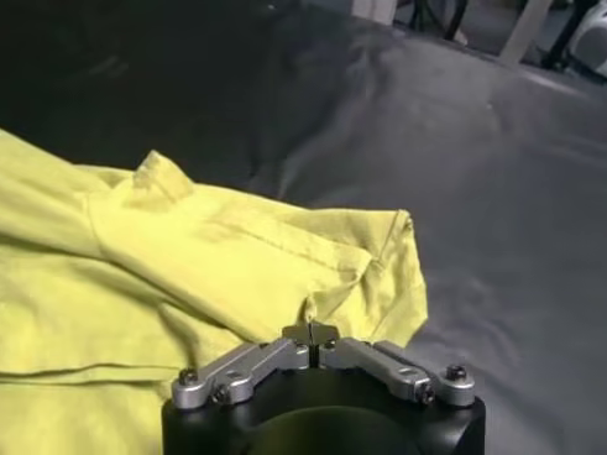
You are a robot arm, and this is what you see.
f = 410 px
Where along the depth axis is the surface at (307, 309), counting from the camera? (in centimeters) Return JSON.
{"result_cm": 25.2}
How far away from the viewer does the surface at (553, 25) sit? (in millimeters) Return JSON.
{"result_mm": 2706}
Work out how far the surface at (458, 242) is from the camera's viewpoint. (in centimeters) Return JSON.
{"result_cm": 30.7}
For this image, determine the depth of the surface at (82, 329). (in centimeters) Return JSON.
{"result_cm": 21.5}
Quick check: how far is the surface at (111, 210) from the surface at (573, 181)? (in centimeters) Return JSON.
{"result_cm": 38.2}
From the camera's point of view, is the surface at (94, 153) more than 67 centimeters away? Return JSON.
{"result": false}
